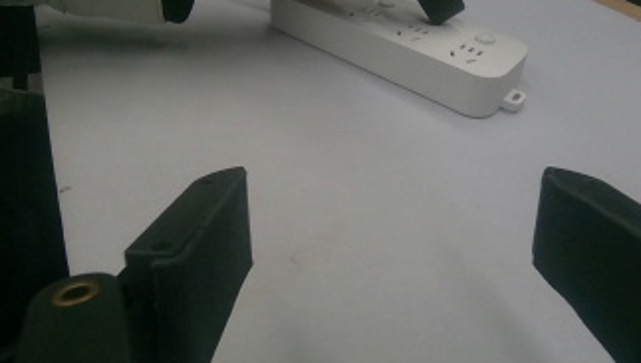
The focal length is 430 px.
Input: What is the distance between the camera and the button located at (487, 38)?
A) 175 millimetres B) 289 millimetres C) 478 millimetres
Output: B
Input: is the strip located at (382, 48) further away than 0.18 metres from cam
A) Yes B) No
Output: A
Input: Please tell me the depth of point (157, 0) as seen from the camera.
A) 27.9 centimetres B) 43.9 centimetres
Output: A
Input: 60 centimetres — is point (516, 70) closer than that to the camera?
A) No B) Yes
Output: B
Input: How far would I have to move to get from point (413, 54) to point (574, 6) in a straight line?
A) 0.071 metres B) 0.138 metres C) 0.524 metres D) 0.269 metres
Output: D
